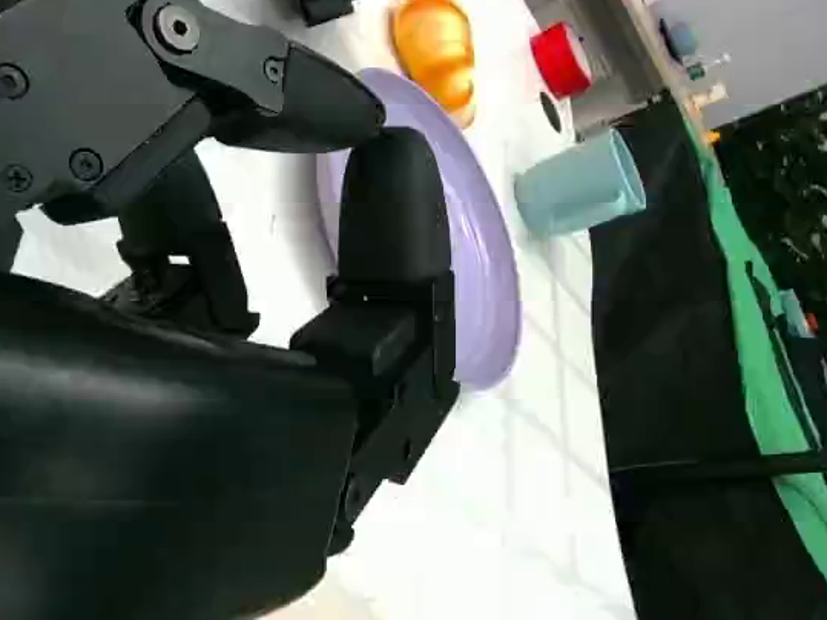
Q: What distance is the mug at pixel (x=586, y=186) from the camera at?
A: Roughly 50.5cm.
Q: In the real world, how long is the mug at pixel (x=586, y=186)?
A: Roughly 10.8cm.
